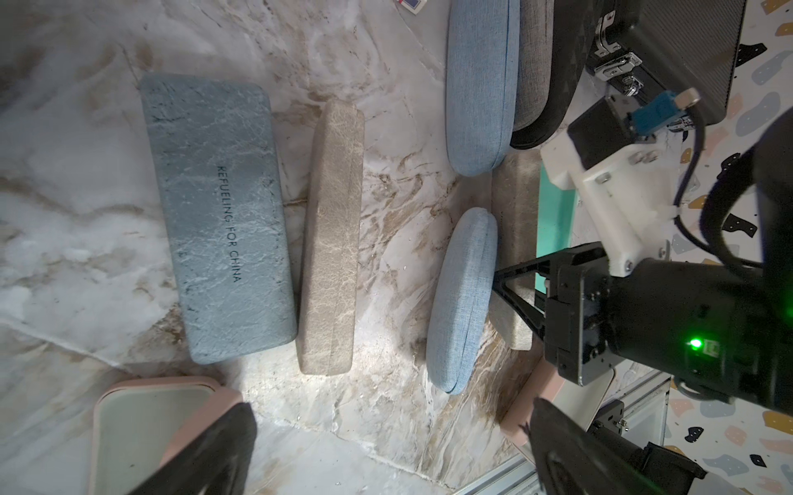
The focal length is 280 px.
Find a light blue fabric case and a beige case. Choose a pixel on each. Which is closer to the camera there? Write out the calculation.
Light blue fabric case: at (463, 300), depth ≈ 22.9 cm
Beige case: at (330, 240), depth ≈ 16.8 cm
Compare the depths: 16.8 < 22.9
Answer: beige case
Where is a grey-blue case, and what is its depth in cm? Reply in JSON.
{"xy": [218, 223], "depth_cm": 16.9}
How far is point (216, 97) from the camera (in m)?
0.162
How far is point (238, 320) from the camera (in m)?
0.179
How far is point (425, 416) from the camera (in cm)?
29.9
